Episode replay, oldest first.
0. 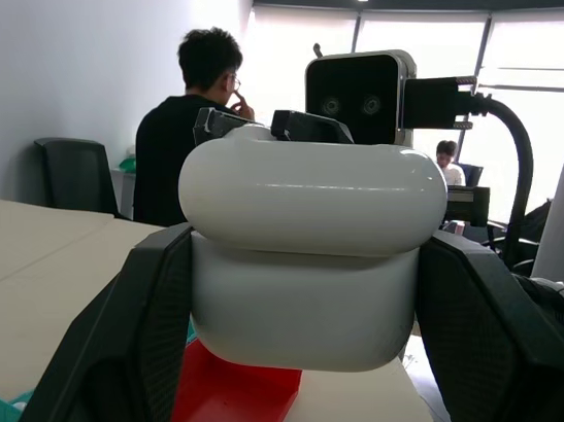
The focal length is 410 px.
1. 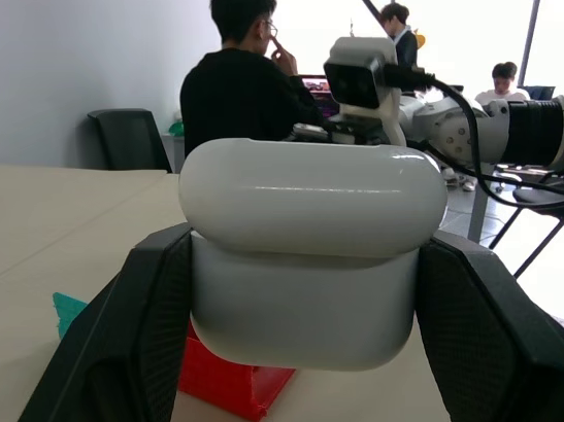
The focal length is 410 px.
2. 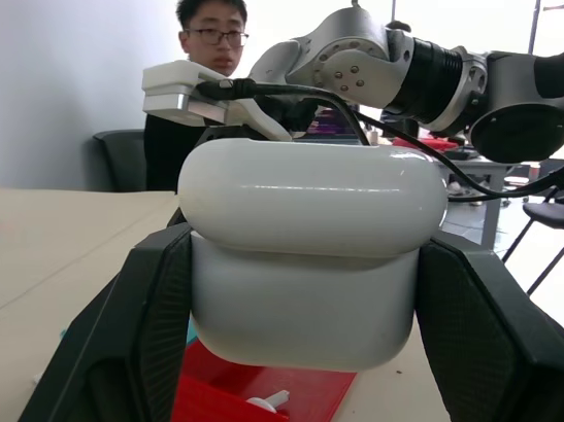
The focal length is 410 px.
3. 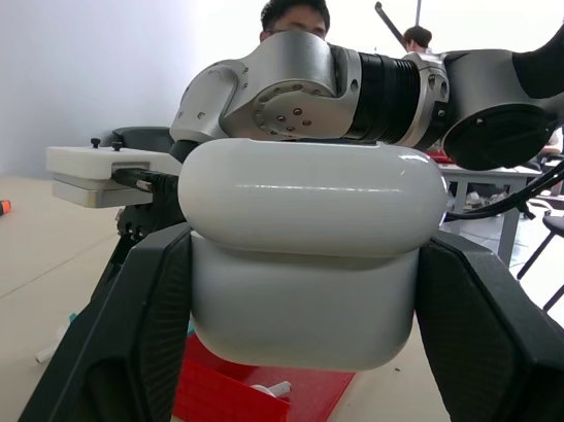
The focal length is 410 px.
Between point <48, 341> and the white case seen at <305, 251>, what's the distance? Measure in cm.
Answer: 27.8 cm
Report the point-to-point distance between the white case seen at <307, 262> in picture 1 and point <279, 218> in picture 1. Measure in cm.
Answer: 1.3 cm
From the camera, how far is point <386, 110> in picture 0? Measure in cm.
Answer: 18.4 cm
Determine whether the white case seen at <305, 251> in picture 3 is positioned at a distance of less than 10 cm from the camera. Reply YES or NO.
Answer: YES
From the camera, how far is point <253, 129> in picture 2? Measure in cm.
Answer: 26.5 cm
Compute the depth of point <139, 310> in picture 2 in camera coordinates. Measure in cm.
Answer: 6.4 cm
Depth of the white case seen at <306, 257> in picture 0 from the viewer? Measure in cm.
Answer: 8.4 cm
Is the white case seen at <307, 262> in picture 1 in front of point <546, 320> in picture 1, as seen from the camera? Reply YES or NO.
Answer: NO
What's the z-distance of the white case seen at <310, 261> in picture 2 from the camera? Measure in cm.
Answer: 8.5 cm
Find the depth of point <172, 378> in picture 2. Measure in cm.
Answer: 7.6 cm
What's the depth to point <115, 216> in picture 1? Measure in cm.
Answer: 54.1 cm
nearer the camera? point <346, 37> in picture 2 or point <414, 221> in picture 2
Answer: point <414, 221> in picture 2
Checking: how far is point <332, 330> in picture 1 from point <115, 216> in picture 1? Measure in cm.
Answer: 51.2 cm
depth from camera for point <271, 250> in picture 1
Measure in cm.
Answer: 8.1 cm
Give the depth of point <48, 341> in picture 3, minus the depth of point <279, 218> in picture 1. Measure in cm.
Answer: 20.7 cm
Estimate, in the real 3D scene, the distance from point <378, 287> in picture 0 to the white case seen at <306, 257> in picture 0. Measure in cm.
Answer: 1.6 cm
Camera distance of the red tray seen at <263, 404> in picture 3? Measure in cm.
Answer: 18.3 cm
